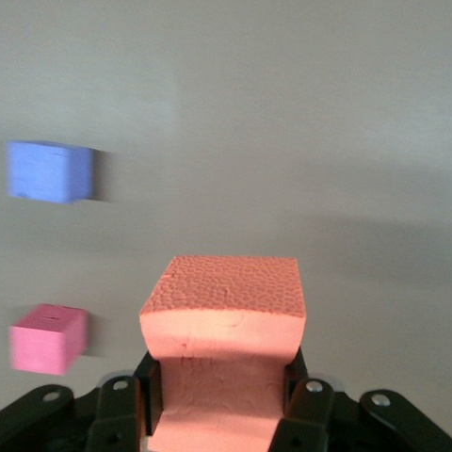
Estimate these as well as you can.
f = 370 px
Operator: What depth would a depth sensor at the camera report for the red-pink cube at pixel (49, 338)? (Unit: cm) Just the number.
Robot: 42.8
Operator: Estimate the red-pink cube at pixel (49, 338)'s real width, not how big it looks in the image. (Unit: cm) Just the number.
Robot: 9.7
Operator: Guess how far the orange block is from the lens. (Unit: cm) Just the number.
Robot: 13.3
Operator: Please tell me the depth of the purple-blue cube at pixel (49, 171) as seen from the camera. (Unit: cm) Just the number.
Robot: 38.0
